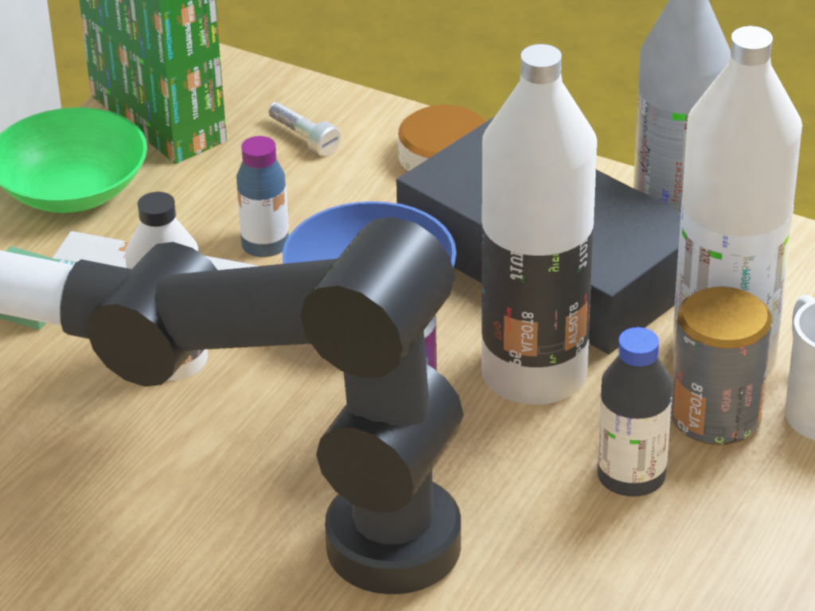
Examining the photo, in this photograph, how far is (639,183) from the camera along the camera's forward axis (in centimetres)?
207.9

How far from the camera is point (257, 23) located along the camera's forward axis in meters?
3.964

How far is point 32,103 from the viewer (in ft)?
8.257

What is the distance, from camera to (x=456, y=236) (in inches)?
81.31

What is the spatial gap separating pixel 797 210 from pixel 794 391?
5.494 feet

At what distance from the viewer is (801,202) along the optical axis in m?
3.555

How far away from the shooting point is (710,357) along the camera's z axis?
1.848m

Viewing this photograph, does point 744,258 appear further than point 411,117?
No

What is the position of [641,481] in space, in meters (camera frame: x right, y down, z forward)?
(0.182, 0.137, 1.854)

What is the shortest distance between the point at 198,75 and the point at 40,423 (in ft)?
1.321

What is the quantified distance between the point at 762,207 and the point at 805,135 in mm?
1879

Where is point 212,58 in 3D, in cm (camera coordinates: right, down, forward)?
(-17.8, -22.6, 218.0)

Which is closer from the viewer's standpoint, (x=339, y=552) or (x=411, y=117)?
(x=339, y=552)

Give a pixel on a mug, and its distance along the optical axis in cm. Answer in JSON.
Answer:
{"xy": [802, 369], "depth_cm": 187.8}

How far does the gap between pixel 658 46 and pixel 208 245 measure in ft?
1.446

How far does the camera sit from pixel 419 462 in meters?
1.710

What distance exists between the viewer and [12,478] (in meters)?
1.892

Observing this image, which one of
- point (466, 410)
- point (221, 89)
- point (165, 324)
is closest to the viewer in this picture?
point (165, 324)
